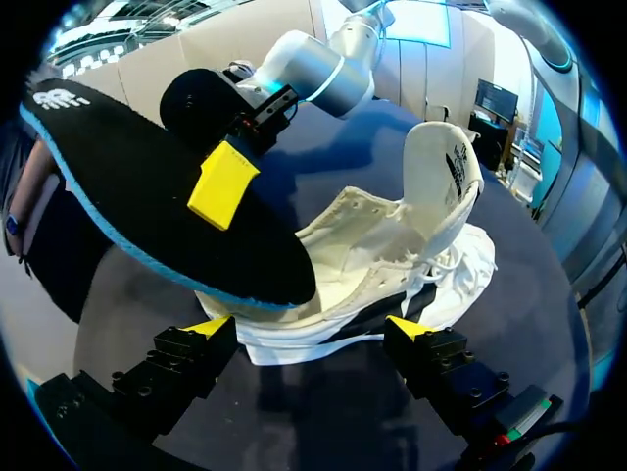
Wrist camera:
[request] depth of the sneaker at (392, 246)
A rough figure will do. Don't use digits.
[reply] sixteen centimetres
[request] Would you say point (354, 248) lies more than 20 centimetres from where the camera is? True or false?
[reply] false
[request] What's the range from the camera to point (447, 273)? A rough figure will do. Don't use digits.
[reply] fourteen centimetres
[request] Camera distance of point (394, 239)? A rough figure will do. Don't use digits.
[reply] fifteen centimetres
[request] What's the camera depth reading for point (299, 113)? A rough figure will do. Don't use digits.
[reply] sixty-eight centimetres
